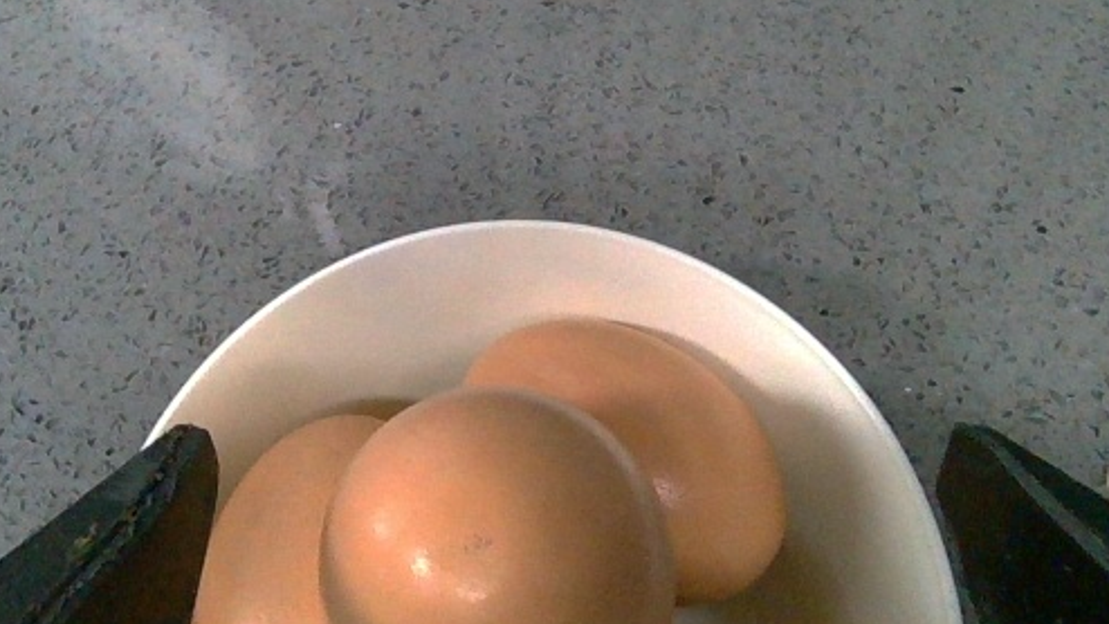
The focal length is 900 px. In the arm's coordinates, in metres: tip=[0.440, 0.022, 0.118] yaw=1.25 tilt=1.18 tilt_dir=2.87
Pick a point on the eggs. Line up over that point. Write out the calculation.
Eggs: pixel (499, 573)
Spot straight below the gripper: (559, 451)
Error right in the image: about -0.006 m
Error up in the image: about -0.016 m
Image right, in the arm's axes = (cos(yaw), sin(yaw)) = (cos(1.25), sin(1.25)) = (0.315, 0.949)
Image up, in the arm's axes = (-sin(yaw), cos(yaw)) = (-0.949, 0.315)
Move = error right * image right + error up * image up = -0.006 * (0.315, 0.949) + (-0.016) * (-0.949, 0.315) = (0.013, -0.011) m
Goal = tip + move = (0.440, 0.022) + (0.013, -0.011) = (0.453, 0.011) m
Distance to move = sqrt(0.013^2 + (-0.011)^2) = 0.017 m
Lined up already (within 0.02 m)? 0.017 < 0.02, so yes
